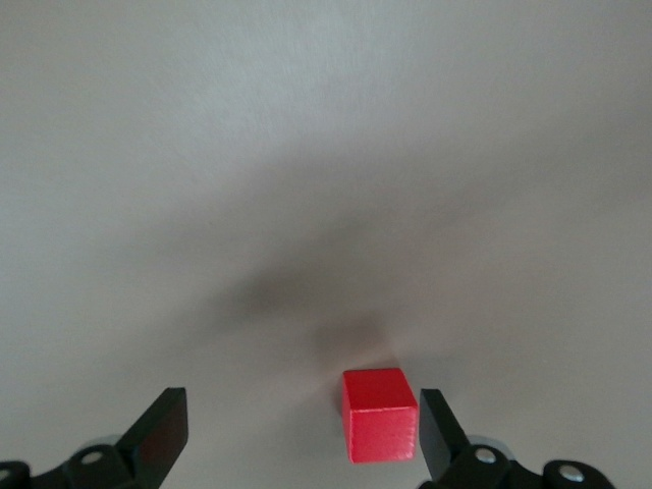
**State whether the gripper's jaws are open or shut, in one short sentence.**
The gripper's jaws are open.

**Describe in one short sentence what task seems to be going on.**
The gripper seems to be picking up or putting down a red block.

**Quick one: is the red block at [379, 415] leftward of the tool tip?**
Nope.

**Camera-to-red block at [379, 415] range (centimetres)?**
It's about 28.4 centimeters away.

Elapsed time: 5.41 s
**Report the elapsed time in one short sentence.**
The elapsed time is 5.41 s.

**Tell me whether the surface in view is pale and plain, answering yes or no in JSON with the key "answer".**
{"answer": "yes"}

